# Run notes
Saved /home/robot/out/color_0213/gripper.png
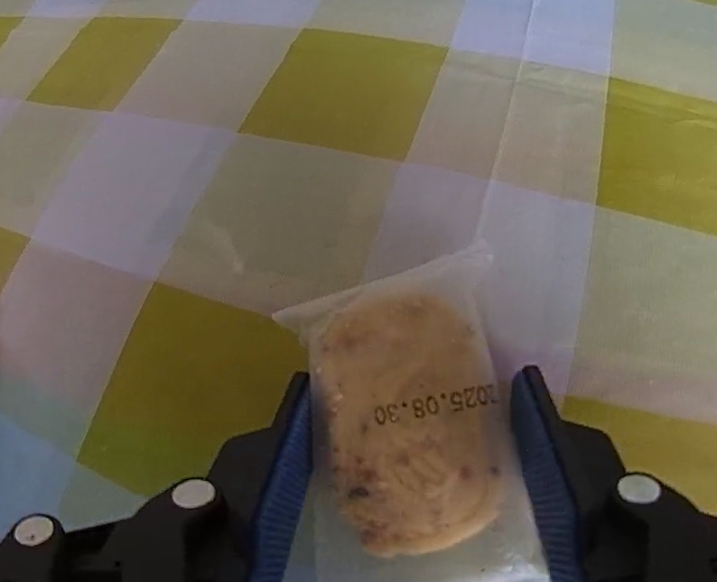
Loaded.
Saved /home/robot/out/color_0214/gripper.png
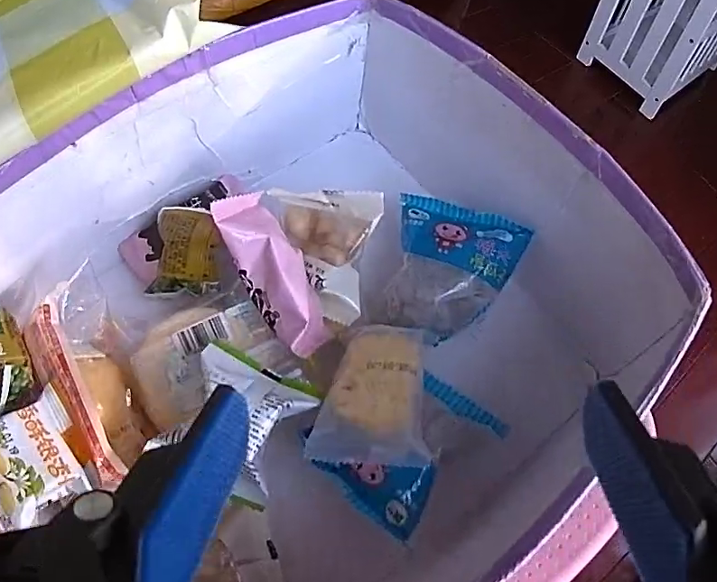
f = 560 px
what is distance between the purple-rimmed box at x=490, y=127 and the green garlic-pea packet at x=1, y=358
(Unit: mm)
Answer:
270 mm
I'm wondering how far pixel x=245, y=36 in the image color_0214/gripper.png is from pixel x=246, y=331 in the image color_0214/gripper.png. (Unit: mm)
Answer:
146 mm
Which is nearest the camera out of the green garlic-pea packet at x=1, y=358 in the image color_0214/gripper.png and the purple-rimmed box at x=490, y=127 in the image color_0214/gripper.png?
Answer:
the green garlic-pea packet
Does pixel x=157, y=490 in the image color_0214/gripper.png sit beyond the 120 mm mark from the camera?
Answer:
no
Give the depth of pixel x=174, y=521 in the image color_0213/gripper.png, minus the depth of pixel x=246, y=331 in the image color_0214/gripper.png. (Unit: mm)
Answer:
-191 mm
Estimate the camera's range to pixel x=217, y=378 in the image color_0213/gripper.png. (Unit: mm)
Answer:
135 mm
